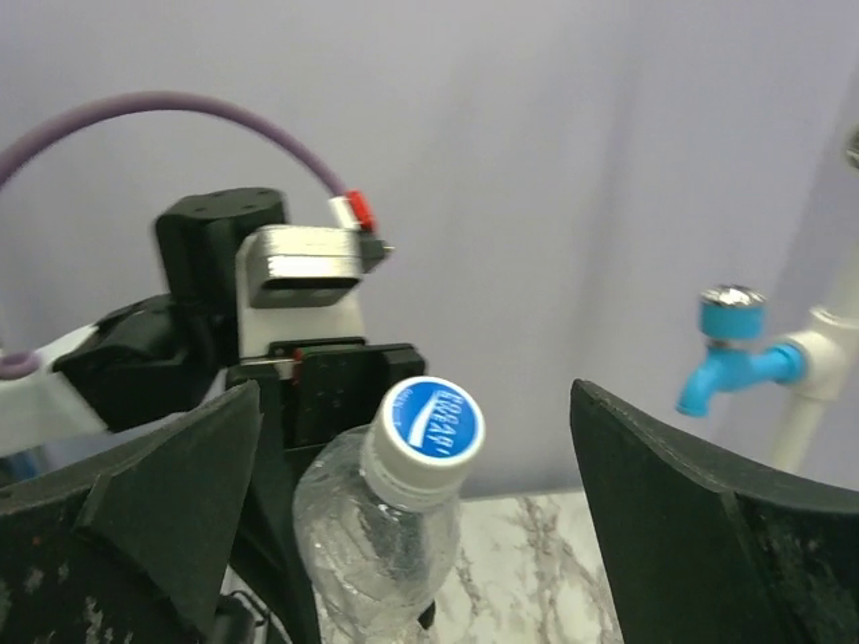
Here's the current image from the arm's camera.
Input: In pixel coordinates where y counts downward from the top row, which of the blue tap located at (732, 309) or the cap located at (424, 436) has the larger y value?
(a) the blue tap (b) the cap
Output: b
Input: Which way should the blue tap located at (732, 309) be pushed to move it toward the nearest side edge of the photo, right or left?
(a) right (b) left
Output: a
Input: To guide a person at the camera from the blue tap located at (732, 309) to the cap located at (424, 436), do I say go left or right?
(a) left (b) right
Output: a
